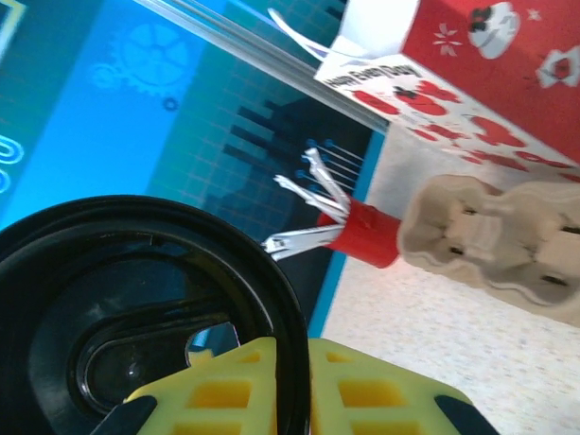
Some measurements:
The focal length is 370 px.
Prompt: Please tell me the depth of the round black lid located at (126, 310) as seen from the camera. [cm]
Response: 9.7 cm

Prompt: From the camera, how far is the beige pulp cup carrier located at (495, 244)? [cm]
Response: 33.2 cm

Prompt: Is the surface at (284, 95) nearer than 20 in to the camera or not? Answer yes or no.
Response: no

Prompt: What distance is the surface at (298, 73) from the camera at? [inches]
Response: 30.8 in

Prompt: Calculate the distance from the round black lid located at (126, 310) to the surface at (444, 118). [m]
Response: 0.360 m

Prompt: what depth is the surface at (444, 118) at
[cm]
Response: 37.1 cm

